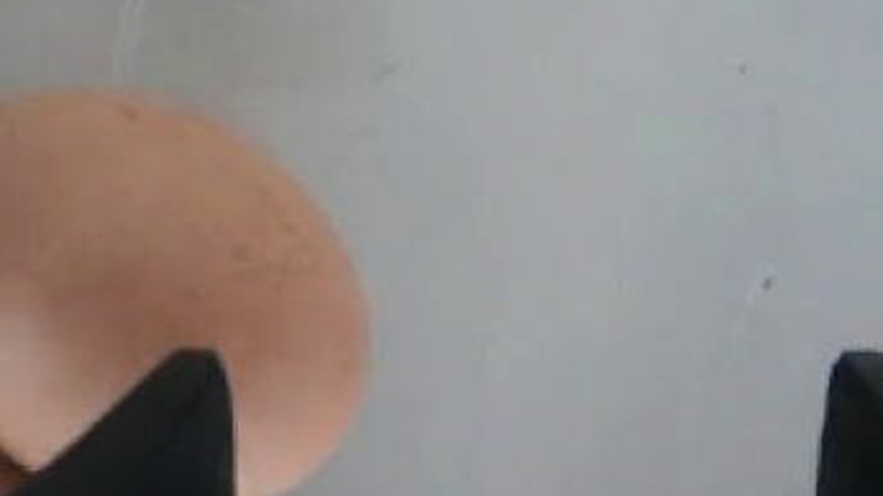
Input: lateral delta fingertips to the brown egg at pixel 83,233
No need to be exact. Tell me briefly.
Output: I'd say 5 cm left.
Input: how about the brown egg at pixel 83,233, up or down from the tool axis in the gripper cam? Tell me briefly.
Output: Up, in its own frame.
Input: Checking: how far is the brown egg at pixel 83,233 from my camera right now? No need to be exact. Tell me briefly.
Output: Approximately 13 cm.
